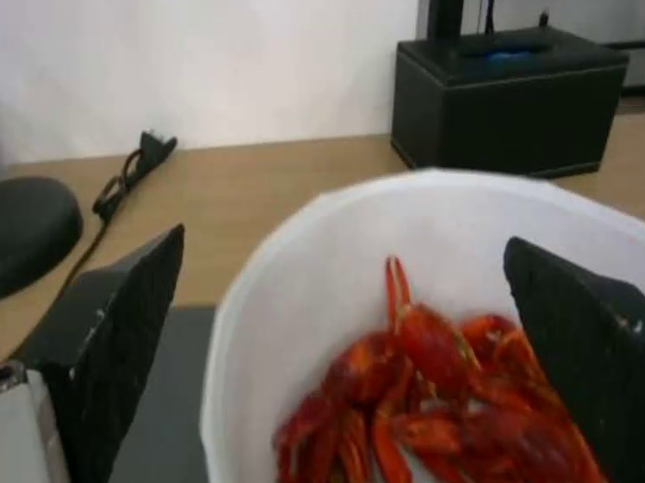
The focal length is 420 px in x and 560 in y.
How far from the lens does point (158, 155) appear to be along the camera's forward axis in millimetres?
504

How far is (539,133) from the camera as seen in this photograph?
0.427m

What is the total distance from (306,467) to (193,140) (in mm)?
415

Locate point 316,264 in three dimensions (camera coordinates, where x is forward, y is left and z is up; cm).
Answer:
(24.1, 0.4, -1.0)

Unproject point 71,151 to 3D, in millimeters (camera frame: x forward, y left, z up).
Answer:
(524, 321, 87)

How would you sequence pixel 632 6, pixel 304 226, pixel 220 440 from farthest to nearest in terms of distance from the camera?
pixel 632 6
pixel 304 226
pixel 220 440

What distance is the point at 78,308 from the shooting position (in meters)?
0.088

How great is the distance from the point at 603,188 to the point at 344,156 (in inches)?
10.91

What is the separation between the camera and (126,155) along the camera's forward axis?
1.744ft

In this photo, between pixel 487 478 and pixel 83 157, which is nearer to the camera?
pixel 487 478

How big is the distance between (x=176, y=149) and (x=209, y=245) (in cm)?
19.4

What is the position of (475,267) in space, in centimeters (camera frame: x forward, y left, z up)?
(26.1, -9.4, -1.2)

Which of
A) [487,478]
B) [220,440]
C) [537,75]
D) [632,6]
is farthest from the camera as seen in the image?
[632,6]

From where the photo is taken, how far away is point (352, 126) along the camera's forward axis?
557 millimetres

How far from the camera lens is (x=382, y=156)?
51.2 cm

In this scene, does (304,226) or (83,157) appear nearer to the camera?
(304,226)

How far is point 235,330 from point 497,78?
32.4 cm

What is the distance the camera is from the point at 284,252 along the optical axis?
0.222 meters

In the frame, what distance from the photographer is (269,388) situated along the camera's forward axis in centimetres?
21.2

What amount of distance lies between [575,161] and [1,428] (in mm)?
509

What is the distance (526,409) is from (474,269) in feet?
0.225

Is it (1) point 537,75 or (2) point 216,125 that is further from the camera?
(2) point 216,125

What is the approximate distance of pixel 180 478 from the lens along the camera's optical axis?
0.764ft
